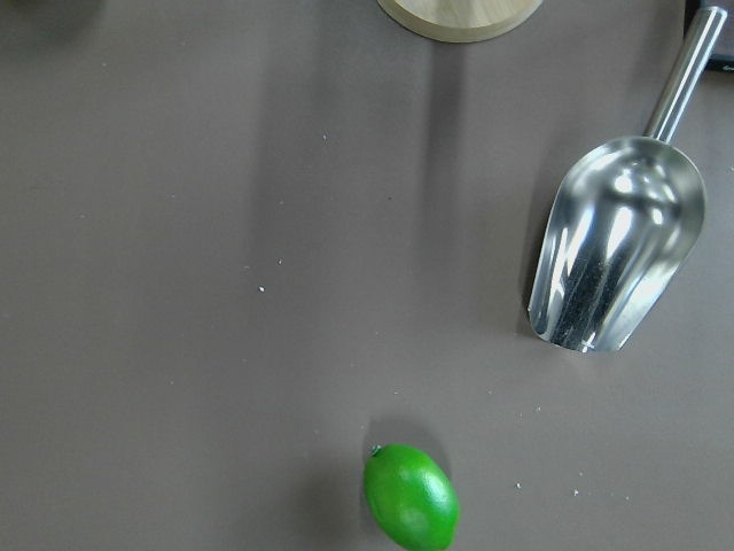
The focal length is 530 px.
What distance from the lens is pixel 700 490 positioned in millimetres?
372

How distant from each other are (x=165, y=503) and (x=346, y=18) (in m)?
0.369

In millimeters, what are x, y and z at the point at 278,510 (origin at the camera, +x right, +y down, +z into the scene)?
(-62, 163, 366)

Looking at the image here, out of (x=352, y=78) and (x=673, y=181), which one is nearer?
(x=673, y=181)

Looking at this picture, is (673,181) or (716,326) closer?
(673,181)

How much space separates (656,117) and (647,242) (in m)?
0.083

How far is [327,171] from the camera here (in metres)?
0.383

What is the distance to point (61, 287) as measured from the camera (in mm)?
375

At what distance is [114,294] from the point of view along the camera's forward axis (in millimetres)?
375

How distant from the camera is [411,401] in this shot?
1.224ft

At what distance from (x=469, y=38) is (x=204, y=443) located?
0.346m

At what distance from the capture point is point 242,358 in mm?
373

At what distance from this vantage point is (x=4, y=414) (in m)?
0.368

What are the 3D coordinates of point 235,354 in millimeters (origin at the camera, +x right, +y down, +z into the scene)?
(-93, 57, 373)

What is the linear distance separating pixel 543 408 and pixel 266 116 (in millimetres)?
288

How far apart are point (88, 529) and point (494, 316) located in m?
0.318

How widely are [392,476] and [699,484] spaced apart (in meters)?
0.223

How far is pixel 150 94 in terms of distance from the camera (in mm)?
386

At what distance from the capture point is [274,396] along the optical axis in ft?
1.219

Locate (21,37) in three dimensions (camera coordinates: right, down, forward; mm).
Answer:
(-255, -174, 387)
